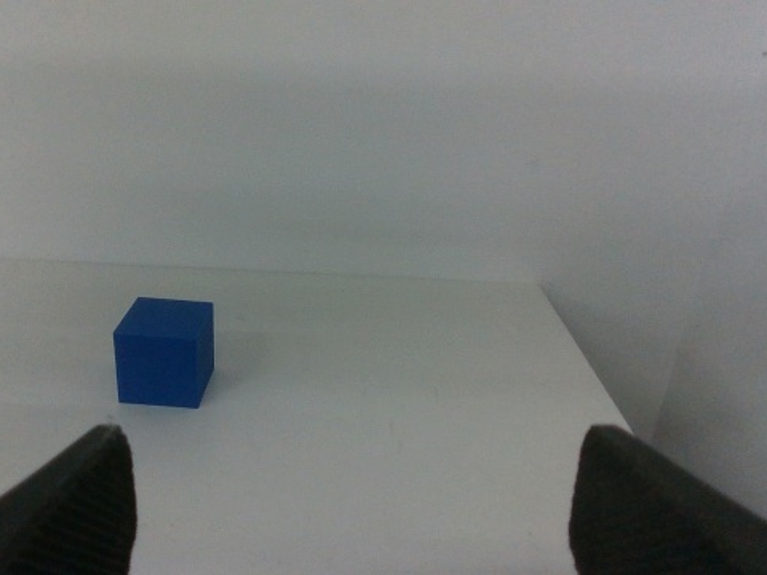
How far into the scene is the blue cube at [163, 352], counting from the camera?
43.6cm
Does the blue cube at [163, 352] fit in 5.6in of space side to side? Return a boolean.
True
